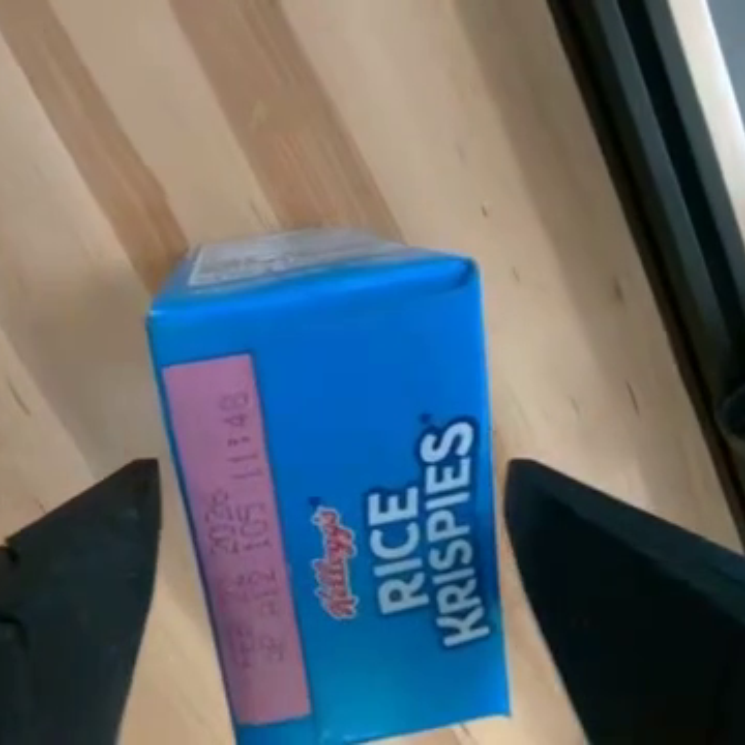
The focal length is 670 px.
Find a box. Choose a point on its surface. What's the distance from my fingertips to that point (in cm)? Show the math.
Where the fingertips would meet: pixel (346, 484), depth ≈ 10.9 cm
Box: pixel (317, 338), depth ≈ 8.7 cm
Forward = object depth − fingertip depth = 8.7 − 10.9 = -2.2 cm
Right of the fingertips ≈ -0.6 cm
Down from the fingertips ≈ -2.3 cm
Straight-line distance = √(forward² + right² + down²) = √((-2.2)² + (-0.6)² + (-2.3)²) = 3.2 cm
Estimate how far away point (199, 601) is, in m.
0.232
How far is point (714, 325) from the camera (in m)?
0.214
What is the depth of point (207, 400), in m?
0.088
